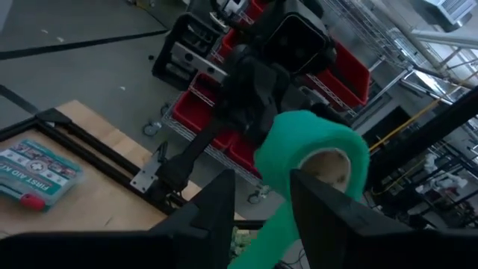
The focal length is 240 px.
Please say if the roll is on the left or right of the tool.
right
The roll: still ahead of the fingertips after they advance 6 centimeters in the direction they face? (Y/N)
N
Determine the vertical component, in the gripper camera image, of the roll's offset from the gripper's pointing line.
up by 1.0 centimeters
